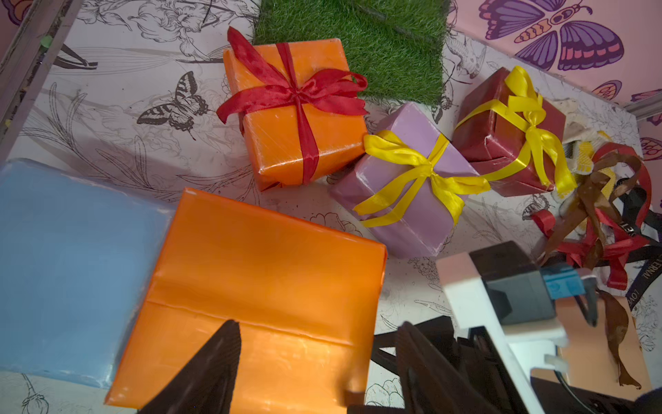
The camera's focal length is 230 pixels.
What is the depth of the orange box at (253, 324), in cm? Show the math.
Actual size ≈ 17.3 cm
Opposite edges: (146, 295), (370, 357)
Size in pixels = √((370 - 146)² + (357 - 295)²) = 232 px
Distance from the camera = focal length · actual size / size in pixels = 230 · 17.3 / 232 = 17.2 cm
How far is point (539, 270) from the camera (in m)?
0.111
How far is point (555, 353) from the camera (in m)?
0.120
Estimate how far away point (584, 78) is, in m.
0.543
